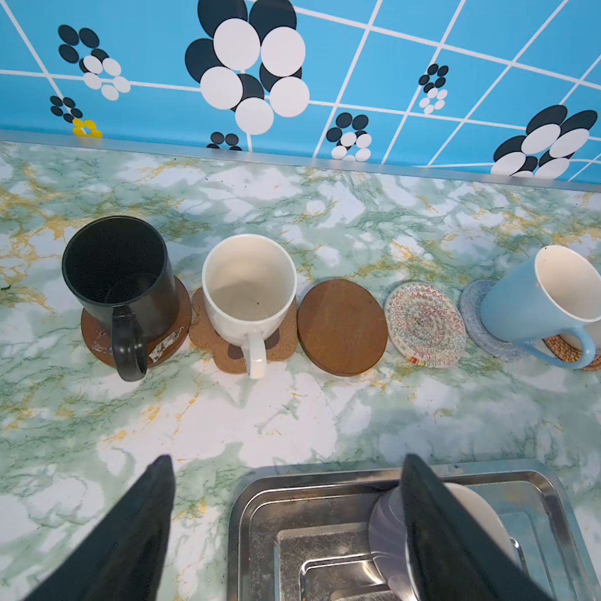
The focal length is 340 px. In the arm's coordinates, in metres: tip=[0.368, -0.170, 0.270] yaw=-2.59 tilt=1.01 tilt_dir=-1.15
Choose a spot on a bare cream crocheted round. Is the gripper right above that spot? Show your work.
Bare cream crocheted round: pixel (424, 324)
Where the gripper would land: (228, 484)
Error right in the image: about 0.230 m
Error up in the image: about 0.162 m
Image right, in the arm's axes = (cos(yaw), sin(yaw)) = (cos(-2.59), sin(-2.59)) = (-0.852, -0.524)
Image up, in the arm's axes = (-sin(yaw), cos(yaw)) = (0.524, -0.852)
Move = error right * image right + error up * image up = 0.230 * (-0.852, -0.524) + 0.162 * (0.524, -0.852) = (-0.111, -0.259) m
Goal = tip + move = (0.368, -0.170) + (-0.111, -0.259) = (0.257, -0.429) m
Length of the move = sqrt((-0.111)^2 + (-0.259)^2) = 0.282 m
Lined up (within 0.02 m)? 0.282 >= 0.02, so no
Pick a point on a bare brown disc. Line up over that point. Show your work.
Bare brown disc: pixel (341, 326)
Where the gripper would land: (228, 484)
Error right in the image: about 0.120 m
Error up in the image: about 0.151 m
Image right, in the arm's axes = (cos(yaw), sin(yaw)) = (cos(-2.59), sin(-2.59)) = (-0.852, -0.524)
Image up, in the arm's axes = (-sin(yaw), cos(yaw)) = (0.524, -0.852)
Move = error right * image right + error up * image up = 0.120 * (-0.852, -0.524) + 0.151 * (0.524, -0.852) = (-0.023, -0.192) m
Goal = tip + move = (0.368, -0.170) + (-0.023, -0.192) = (0.345, -0.362) m
Length of the move = sqrt((-0.023)^2 + (-0.192)^2) = 0.193 m
Already lined up (within 0.02 m)? 0.193 >= 0.02, so no
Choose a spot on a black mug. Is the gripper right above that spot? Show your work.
Black mug: pixel (117, 280)
Where the gripper would land: (228, 484)
Error right in the image: about -0.131 m
Error up in the image: about 0.177 m
Image right, in the arm's axes = (cos(yaw), sin(yaw)) = (cos(-2.59), sin(-2.59)) = (-0.852, -0.524)
Image up, in the arm's axes = (-sin(yaw), cos(yaw)) = (0.524, -0.852)
Move = error right * image right + error up * image up = -0.131 * (-0.852, -0.524) + 0.177 * (0.524, -0.852) = (0.204, -0.082) m
Goal = tip + move = (0.368, -0.170) + (0.204, -0.082) = (0.572, -0.252) m
Length of the move = sqrt(0.204^2 + (-0.082)^2) = 0.220 m
Lined up (within 0.02 m)? 0.220 >= 0.02, so no
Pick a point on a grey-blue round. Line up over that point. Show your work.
Grey-blue round: pixel (473, 317)
Where the gripper would land: (228, 484)
Error right in the image: about 0.300 m
Error up in the image: about 0.174 m
Image right, in the arm's axes = (cos(yaw), sin(yaw)) = (cos(-2.59), sin(-2.59)) = (-0.852, -0.524)
Image up, in the arm's axes = (-sin(yaw), cos(yaw)) = (0.524, -0.852)
Move = error right * image right + error up * image up = 0.300 * (-0.852, -0.524) + 0.174 * (0.524, -0.852) = (-0.164, -0.305) m
Goal = tip + move = (0.368, -0.170) + (-0.164, -0.305) = (0.204, -0.475) m
Length of the move = sqrt((-0.164)^2 + (-0.305)^2) = 0.346 m
Already lined up (within 0.02 m)? 0.346 >= 0.02, so no
